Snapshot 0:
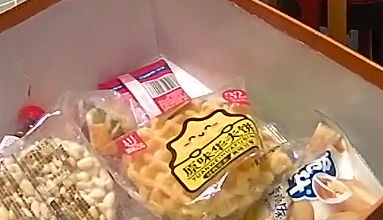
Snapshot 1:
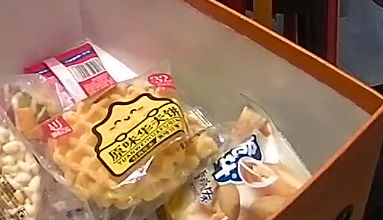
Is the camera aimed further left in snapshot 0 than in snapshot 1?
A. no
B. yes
B
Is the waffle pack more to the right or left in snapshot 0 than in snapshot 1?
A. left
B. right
B
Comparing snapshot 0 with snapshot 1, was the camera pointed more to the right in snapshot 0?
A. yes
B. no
B
